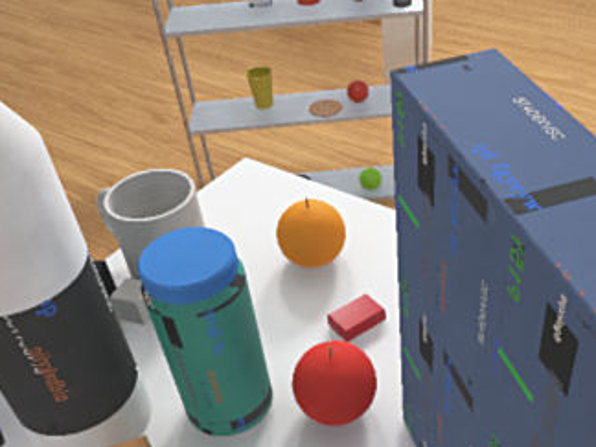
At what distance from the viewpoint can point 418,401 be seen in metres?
0.453

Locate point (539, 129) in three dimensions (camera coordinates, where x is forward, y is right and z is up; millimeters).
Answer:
(292, 100, 39)

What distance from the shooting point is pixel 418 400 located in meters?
0.451

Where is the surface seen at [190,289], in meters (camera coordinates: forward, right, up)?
(0.432, -0.064, -0.040)

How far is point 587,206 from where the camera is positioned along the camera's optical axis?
0.248 m

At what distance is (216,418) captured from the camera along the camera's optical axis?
50.3cm

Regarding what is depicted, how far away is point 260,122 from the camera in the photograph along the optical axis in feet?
7.065

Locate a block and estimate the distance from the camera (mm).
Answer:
(129,302), 615 mm

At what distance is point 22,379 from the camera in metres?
0.458

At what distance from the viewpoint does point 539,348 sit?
25.0 cm

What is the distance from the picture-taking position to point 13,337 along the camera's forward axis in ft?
1.426
